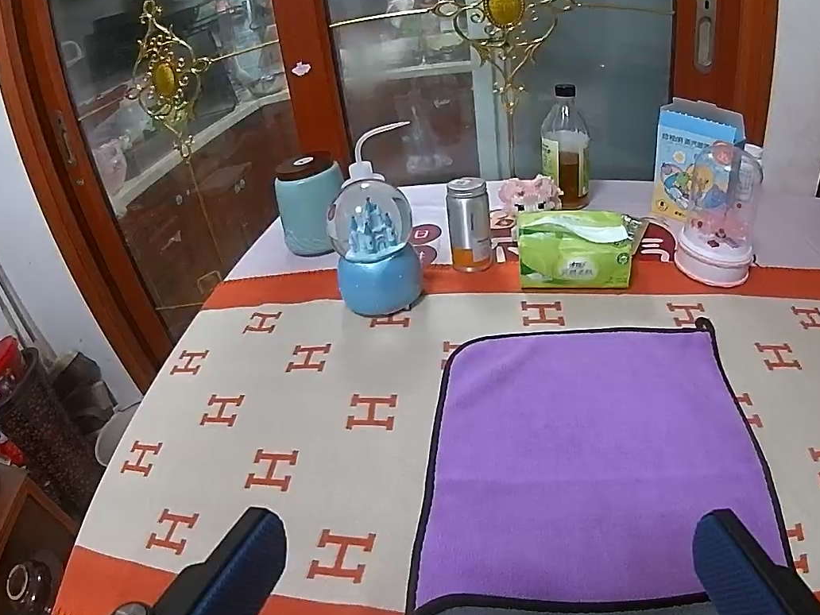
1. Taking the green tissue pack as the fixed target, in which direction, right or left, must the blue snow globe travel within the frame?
right
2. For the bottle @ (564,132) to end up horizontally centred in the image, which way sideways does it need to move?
left
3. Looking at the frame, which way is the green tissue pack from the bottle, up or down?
down
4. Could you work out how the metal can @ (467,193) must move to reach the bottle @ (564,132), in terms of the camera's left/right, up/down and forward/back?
right by 14.1 centimetres, then up by 14.8 centimetres, then forward by 10.6 centimetres
